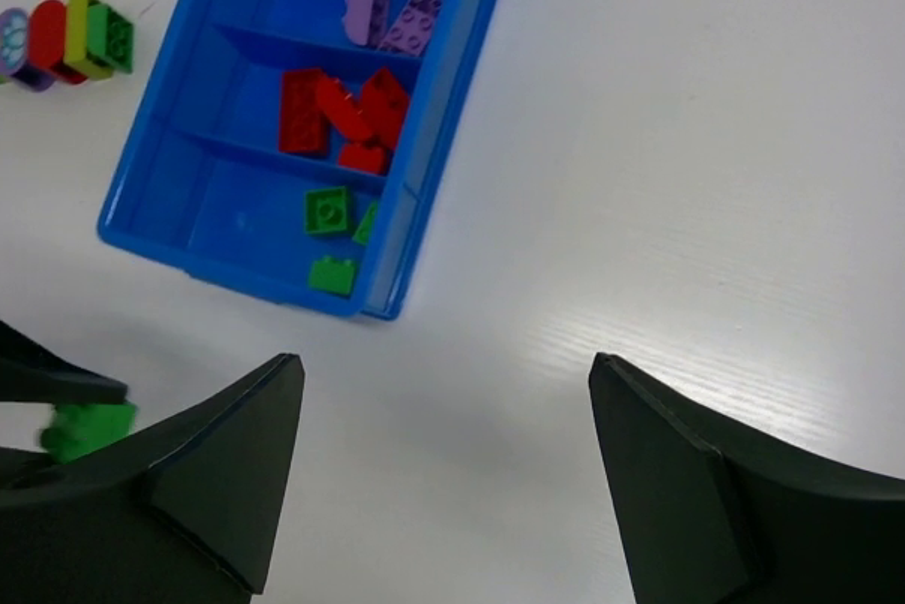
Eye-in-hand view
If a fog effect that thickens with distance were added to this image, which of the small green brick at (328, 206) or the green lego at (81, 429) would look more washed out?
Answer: the small green brick
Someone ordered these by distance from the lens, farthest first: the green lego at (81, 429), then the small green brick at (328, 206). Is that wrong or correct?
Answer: wrong
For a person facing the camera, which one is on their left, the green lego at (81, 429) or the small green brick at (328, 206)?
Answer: the small green brick
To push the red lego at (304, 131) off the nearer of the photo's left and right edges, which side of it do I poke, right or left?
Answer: right
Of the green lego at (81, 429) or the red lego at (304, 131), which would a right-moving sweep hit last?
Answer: the red lego
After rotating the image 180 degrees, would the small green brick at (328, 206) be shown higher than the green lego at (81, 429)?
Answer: no
